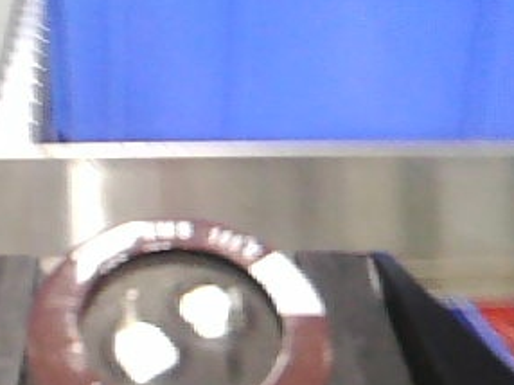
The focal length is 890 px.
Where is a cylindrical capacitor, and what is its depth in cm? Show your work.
Location: (178, 357)
Opposite edges: (29, 379), (326, 379)
Size in pixels = 326 − 29 = 297 px
True size ≈ 2.9 cm
Distance from the camera = focal length × true size / size in pixels = 890 × 2.9 / 297 = 8.7 cm
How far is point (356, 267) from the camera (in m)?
0.108
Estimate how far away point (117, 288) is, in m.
0.097
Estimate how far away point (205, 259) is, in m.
0.100
